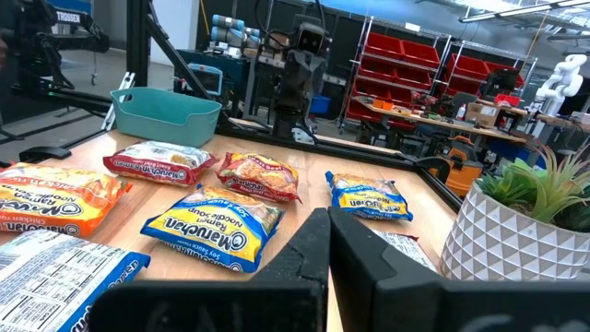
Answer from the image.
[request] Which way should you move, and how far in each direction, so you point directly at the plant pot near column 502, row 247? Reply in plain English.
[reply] Just 21.2 cm right and 13.8 cm down.
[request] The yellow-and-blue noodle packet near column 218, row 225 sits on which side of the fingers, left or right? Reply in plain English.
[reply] left
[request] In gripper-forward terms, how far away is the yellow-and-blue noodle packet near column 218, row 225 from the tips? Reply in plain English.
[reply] About 19.4 cm.
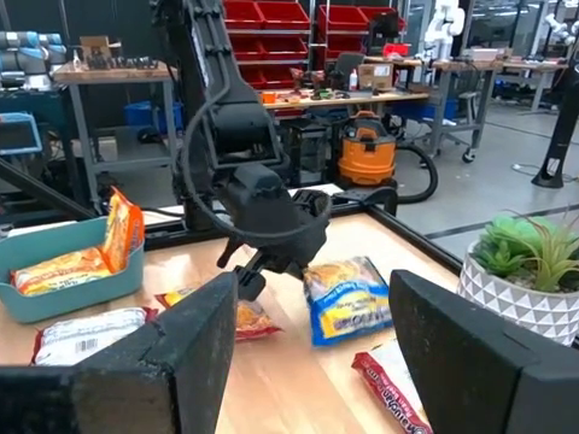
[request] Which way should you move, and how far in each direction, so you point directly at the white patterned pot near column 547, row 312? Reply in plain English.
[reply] Just 26.9 cm right and 17.5 cm down.
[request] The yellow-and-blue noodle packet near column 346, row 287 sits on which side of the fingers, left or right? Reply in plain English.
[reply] right
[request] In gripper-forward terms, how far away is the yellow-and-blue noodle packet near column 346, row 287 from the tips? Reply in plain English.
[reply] About 36.1 cm.
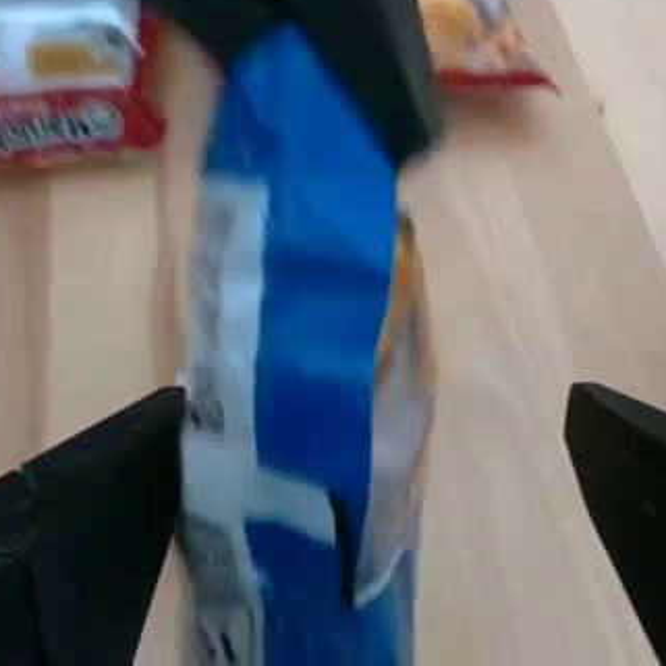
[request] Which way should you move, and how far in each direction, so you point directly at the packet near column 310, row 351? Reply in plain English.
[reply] Just 1.1 cm left and 2.6 cm up.
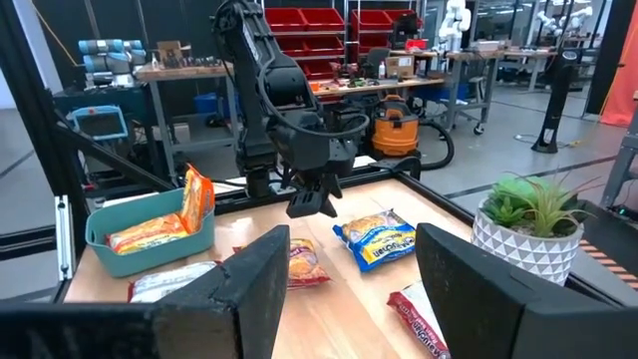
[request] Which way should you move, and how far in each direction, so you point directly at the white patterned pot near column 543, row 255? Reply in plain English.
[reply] Just 27.1 cm right and 17.5 cm down.
